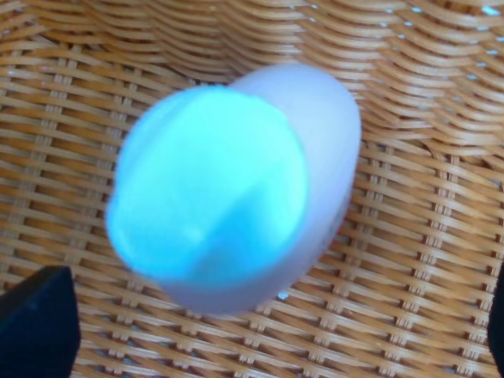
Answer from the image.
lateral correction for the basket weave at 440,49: Right
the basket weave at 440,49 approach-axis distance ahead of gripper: 4.3cm
